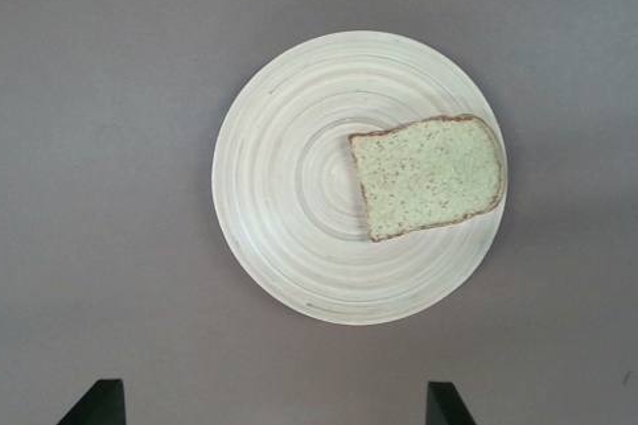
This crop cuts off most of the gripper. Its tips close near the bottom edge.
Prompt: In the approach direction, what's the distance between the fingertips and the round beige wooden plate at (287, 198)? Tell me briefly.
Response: 400 mm forward.

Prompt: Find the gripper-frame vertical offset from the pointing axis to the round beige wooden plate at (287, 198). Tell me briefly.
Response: The gripper should go 49 mm up.

